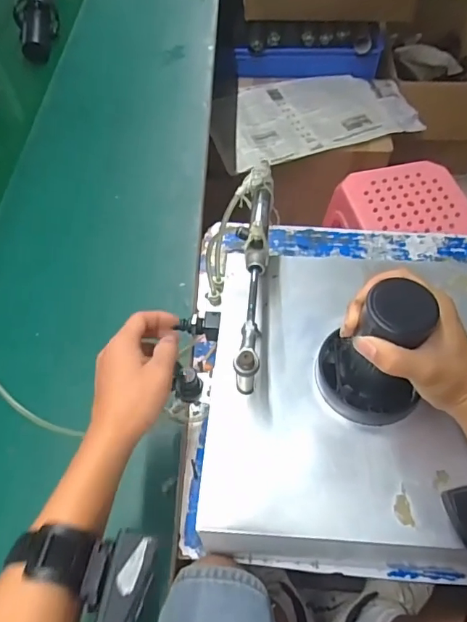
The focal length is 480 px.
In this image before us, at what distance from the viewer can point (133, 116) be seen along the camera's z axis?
0.989 m

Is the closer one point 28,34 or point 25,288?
point 25,288

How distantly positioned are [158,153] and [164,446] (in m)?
0.569

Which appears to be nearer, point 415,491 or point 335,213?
point 415,491

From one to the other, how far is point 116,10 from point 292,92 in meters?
0.626

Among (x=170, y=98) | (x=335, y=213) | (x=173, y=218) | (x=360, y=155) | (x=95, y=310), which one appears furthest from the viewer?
(x=360, y=155)

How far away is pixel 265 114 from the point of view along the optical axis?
1544 mm

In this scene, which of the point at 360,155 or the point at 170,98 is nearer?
the point at 170,98

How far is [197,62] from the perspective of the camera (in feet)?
3.587

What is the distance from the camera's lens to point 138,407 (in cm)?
38.6

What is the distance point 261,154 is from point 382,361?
118.9 centimetres

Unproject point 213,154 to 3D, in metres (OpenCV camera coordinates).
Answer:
(-0.062, -0.491, 1.487)

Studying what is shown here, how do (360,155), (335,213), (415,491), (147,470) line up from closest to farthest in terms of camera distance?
1. (415,491)
2. (147,470)
3. (335,213)
4. (360,155)

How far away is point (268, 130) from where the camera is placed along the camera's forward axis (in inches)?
59.13

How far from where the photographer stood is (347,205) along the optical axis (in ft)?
3.953

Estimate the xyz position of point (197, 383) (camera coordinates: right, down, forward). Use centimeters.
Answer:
(-3.7, 7.5, 49.6)

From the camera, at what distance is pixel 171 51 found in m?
1.134

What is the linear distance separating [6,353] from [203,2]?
3.547 feet

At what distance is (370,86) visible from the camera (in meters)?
1.607

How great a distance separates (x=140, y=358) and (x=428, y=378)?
0.232 metres

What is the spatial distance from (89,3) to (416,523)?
1.453 m

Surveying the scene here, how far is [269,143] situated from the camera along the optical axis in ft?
4.773

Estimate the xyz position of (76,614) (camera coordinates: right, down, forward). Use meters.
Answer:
(-0.103, 0.199, 0.312)
